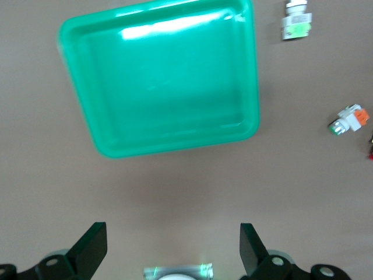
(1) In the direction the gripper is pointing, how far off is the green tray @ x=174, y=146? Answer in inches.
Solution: Estimated 11.8 inches.
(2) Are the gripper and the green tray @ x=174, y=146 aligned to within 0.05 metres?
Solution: yes
